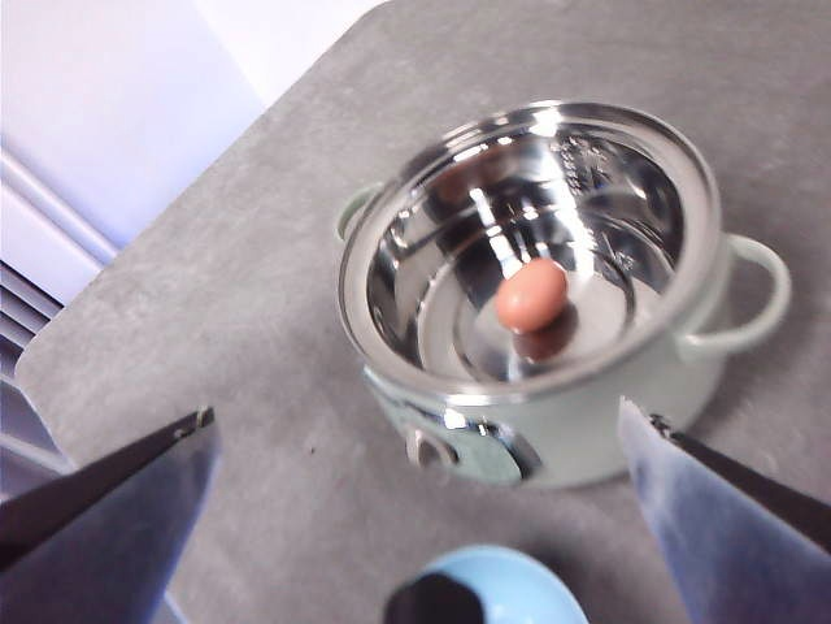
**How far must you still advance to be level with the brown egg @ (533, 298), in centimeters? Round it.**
The brown egg @ (533, 298) is 25cm ahead.

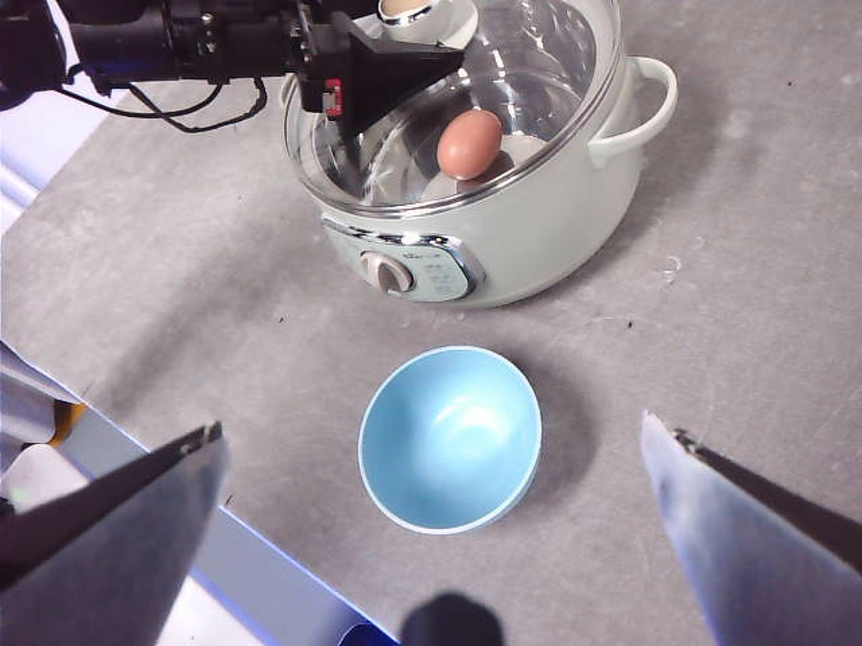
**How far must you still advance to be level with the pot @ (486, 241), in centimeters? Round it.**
The pot @ (486, 241) is 26cm ahead.

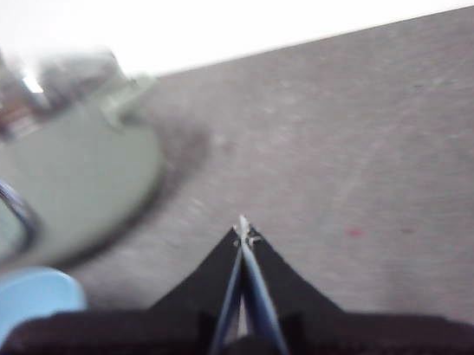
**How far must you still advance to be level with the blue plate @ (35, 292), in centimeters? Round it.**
The blue plate @ (35, 292) is 11cm ahead.

